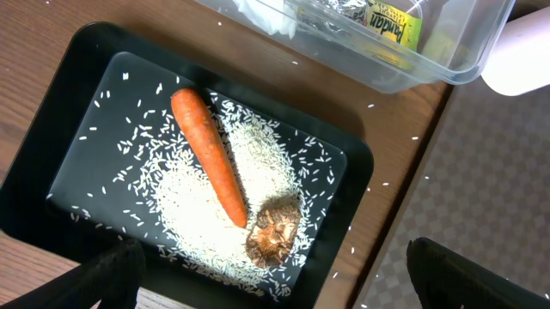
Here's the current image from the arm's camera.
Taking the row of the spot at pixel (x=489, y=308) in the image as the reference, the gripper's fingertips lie above it.
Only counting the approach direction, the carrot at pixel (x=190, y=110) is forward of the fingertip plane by 16 cm.
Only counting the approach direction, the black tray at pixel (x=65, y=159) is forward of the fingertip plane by 16 cm.
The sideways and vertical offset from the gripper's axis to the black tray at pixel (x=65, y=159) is 19 cm to the left and 4 cm down.
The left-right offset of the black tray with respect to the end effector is 19 cm to the left.
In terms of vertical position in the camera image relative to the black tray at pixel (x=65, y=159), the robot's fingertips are further down.
